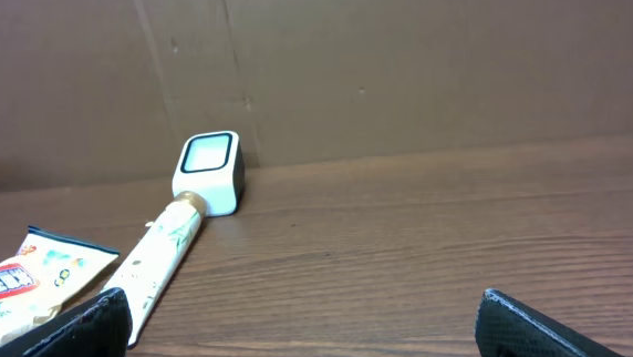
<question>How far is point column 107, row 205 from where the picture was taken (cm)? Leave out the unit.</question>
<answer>59.9</answer>
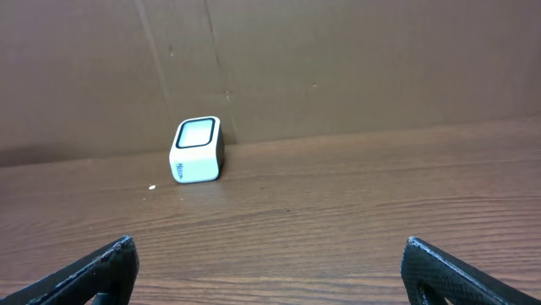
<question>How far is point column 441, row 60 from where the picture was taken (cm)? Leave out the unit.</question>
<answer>53.4</answer>
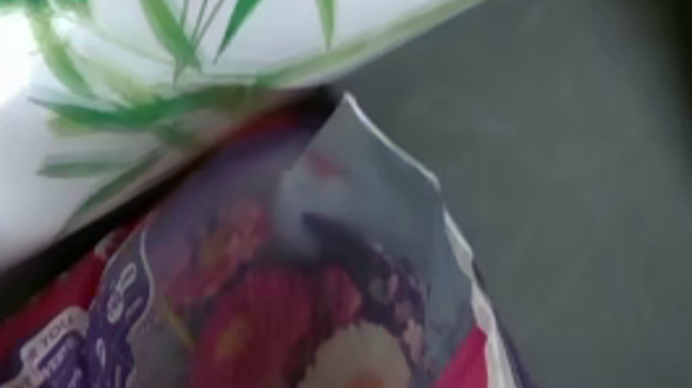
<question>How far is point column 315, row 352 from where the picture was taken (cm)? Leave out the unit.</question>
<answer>8.1</answer>
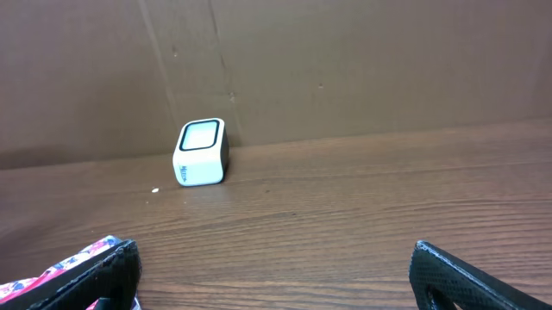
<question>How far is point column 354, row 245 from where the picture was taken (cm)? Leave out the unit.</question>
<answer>33.4</answer>
